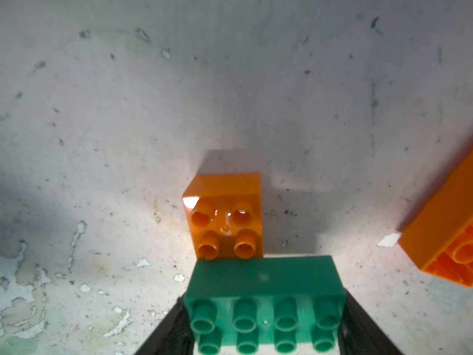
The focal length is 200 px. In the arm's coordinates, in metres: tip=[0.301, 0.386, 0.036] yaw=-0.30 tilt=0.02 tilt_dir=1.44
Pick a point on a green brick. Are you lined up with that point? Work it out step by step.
Green brick: at (266, 284)
Spot straight below the gripper: (261, 296)
Error right in the picture: about 0.002 m
Error up in the picture: about 0.020 m
Picture right, in the arm's axes = (cos(yaw), sin(yaw)) = (cos(-0.30), sin(-0.30)) = (0.955, -0.296)
Picture up, in the arm's axes = (-sin(yaw), cos(yaw)) = (0.296, 0.955)
Move = error right * picture right + error up * picture up = 0.002 * (0.955, -0.296) + 0.020 * (0.296, 0.955) = (0.008, 0.019) m
Target = tip + move = (0.301, 0.386) + (0.008, 0.019) = (0.309, 0.405) m
Length of the move = sqrt(0.008^2 + 0.019^2) = 0.021 m
Lined up (within 0.02 m)? 0.021 >= 0.02, so no
